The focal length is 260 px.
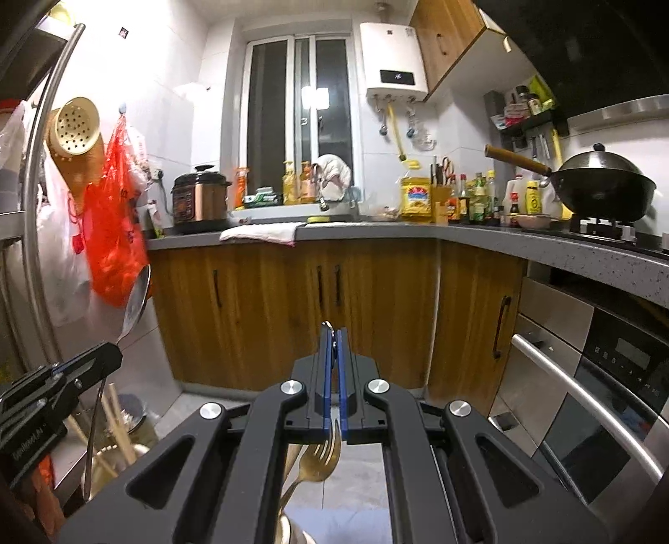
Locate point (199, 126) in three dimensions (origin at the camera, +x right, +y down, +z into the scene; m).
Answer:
(-0.789, -0.855, 1.180)

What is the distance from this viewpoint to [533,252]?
35.2cm

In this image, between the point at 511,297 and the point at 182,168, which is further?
the point at 182,168

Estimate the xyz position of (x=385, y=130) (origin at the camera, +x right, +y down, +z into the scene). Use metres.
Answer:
(0.293, -0.815, 1.301)

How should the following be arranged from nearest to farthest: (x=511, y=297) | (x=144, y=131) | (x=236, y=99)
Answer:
(x=511, y=297) < (x=144, y=131) < (x=236, y=99)

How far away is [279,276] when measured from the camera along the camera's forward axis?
3.013 ft

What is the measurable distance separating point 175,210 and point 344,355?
1132 millimetres

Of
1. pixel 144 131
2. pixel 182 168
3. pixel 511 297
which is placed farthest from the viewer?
pixel 182 168

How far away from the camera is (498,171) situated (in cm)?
103.0

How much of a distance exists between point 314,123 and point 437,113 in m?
0.777

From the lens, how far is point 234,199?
1.446m

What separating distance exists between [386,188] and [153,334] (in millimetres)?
1399

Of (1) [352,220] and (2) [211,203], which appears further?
(1) [352,220]

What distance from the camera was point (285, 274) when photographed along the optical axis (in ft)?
3.010

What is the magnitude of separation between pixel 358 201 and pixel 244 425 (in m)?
1.323

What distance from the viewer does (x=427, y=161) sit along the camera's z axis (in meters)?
1.281

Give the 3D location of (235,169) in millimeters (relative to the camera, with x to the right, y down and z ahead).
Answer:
(-629, -656, 1468)

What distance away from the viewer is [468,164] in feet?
3.575

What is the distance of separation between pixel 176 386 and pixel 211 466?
1.369m

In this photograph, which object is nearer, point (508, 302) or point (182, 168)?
point (508, 302)

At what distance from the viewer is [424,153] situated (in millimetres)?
1317

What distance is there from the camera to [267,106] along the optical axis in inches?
56.04

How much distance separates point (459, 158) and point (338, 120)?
0.828 m
